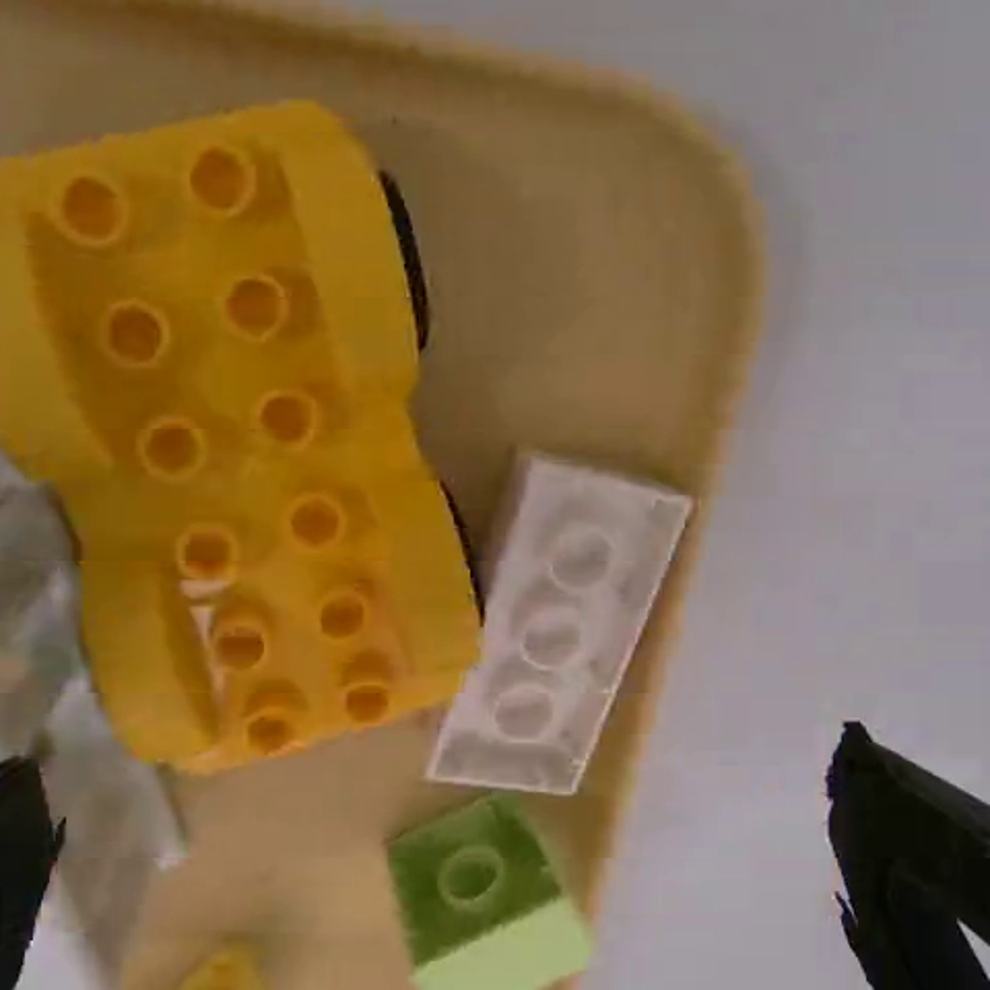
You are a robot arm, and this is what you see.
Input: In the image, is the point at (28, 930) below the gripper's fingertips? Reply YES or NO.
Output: YES.
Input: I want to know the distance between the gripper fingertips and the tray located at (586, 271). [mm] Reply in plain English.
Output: 92 mm in a straight line.
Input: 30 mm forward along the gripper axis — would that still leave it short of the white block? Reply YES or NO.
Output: YES
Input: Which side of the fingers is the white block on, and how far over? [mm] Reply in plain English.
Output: About 16 mm right, I think.
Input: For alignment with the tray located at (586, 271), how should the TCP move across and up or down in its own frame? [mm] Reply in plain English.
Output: Shift 26 mm right and 47 mm up.
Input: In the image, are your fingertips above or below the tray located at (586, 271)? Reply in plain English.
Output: The fingertips appear below the tray located at (586, 271) in the image.
